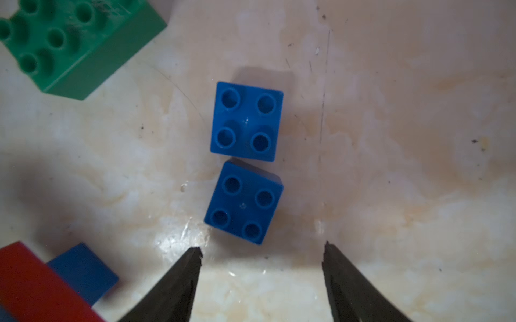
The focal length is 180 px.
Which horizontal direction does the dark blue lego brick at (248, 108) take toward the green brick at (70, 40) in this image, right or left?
Left
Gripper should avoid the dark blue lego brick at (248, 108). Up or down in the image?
Down
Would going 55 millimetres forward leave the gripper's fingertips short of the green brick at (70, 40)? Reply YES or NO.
NO
